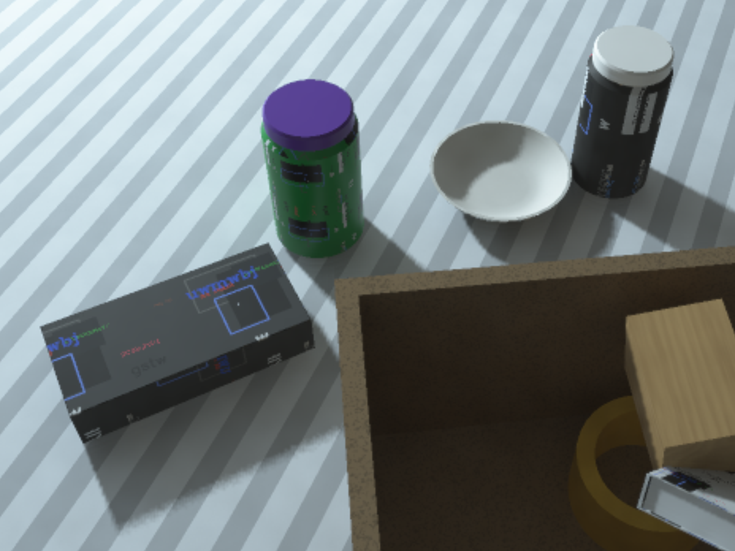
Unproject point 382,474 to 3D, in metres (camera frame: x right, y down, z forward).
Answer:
(0.011, 0.140, 0.696)

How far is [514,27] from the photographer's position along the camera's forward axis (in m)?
1.019

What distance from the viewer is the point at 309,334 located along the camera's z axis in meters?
0.753

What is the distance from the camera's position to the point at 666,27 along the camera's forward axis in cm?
101.3

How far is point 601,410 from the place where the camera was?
66.5 cm

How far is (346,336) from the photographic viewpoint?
56.7 centimetres

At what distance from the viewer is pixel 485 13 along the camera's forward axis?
3.400 ft

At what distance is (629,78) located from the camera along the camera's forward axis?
749 mm

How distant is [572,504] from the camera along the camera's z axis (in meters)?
0.669

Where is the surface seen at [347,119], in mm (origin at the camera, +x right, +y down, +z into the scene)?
(-15, -117, 730)

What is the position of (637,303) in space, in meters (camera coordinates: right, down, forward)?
(0.173, 0.018, 0.615)

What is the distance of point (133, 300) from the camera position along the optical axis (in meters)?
0.758
